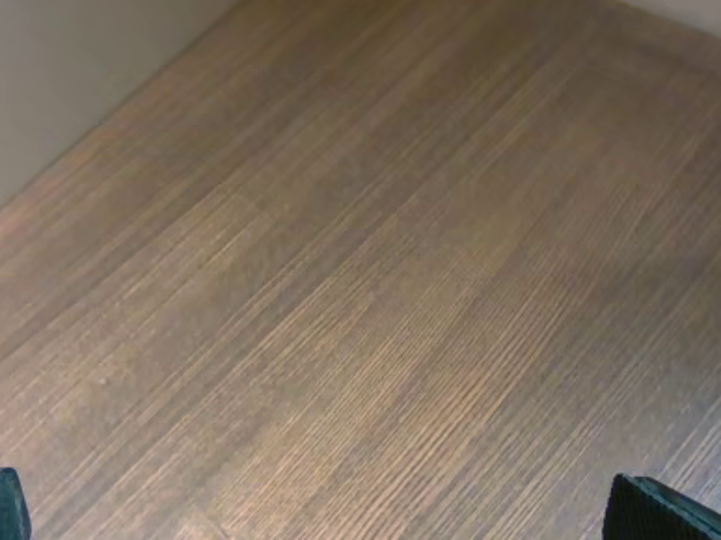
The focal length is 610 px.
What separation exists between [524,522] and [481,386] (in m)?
0.08

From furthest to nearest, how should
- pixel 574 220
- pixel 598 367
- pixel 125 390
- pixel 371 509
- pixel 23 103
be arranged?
1. pixel 23 103
2. pixel 574 220
3. pixel 125 390
4. pixel 598 367
5. pixel 371 509

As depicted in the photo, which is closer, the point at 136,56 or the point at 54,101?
the point at 54,101

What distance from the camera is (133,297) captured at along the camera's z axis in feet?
1.35

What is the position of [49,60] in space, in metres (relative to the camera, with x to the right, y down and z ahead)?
(-0.231, -0.155, 0.437)

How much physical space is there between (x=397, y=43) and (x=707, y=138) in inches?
9.54

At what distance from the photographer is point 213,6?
53.6 centimetres

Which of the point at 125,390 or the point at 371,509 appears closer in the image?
the point at 371,509

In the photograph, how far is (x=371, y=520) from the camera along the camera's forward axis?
326 millimetres

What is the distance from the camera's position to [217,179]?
0.46 m

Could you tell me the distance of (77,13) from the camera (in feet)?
1.43

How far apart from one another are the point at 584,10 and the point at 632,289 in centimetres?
25.5

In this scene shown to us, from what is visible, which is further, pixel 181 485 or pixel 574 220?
pixel 574 220

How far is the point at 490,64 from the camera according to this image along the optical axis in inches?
18.95

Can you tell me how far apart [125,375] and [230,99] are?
0.24 m

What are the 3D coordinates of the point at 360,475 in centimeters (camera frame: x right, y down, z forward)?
(0.0, 11.6, 33.8)

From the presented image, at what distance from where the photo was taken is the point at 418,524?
0.32m

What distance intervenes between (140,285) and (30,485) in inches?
5.62

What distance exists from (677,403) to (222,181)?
333mm

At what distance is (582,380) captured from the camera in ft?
1.15

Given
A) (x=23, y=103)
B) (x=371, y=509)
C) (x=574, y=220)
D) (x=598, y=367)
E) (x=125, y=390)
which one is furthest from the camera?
(x=23, y=103)

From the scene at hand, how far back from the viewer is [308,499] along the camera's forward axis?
0.33 meters

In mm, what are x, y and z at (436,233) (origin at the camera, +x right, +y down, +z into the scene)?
(51, -24, 410)
